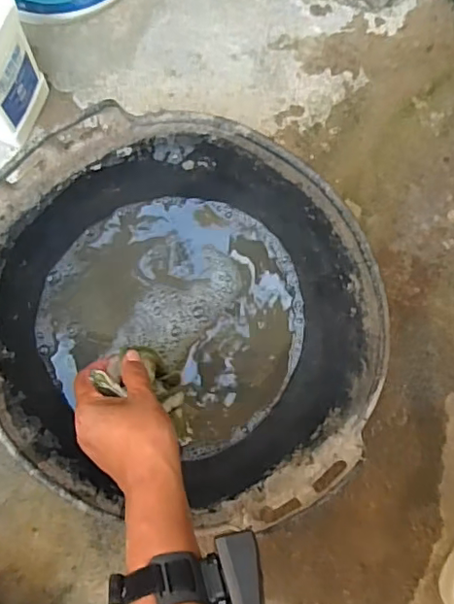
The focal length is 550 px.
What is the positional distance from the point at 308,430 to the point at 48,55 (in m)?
0.505

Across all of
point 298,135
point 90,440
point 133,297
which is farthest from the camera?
point 298,135

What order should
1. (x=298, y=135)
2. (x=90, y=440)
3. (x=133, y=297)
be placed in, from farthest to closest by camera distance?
(x=298, y=135)
(x=133, y=297)
(x=90, y=440)

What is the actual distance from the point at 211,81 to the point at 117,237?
0.688 ft

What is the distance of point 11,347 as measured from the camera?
548 millimetres

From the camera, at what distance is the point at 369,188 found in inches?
28.25

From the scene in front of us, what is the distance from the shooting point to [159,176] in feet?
1.918

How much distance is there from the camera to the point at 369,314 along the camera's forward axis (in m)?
0.559

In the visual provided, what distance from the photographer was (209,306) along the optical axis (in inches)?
24.83

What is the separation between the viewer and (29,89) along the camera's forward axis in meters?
0.555

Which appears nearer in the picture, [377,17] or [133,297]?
[133,297]

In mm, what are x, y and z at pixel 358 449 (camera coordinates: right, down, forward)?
(120, 142, 535)

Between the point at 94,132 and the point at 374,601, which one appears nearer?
the point at 94,132

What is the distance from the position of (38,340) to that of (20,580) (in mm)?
303

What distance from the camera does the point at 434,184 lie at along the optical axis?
2.420ft

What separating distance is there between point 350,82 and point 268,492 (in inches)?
18.82

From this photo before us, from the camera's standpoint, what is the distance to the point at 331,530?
2.230ft

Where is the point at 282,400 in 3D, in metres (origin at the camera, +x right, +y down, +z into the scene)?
(0.057, 0.114, 0.628)

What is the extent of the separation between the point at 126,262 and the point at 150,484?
27.9cm

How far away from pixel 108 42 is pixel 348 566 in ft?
2.228

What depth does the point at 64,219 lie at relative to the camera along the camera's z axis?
0.581 m

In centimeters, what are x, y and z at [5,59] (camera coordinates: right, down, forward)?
(-18.9, -20.2, 46.4)
